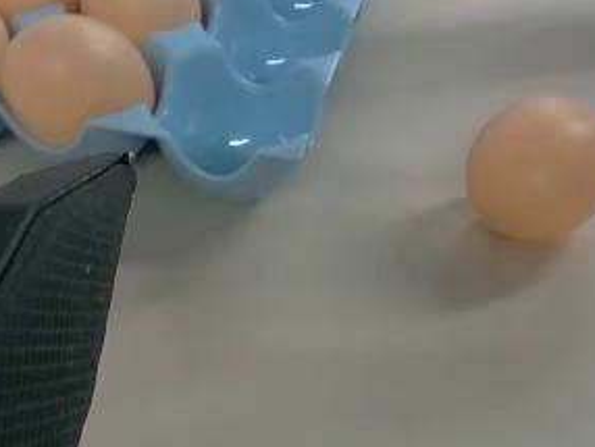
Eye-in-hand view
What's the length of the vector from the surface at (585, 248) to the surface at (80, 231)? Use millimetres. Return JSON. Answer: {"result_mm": 185}
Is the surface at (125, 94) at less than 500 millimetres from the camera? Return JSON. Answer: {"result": true}
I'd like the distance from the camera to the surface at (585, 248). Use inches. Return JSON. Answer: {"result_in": 9.4}
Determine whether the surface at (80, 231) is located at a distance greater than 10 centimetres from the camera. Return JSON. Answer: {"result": false}
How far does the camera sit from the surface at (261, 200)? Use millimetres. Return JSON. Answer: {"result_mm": 257}
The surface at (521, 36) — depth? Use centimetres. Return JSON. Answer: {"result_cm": 35.7}
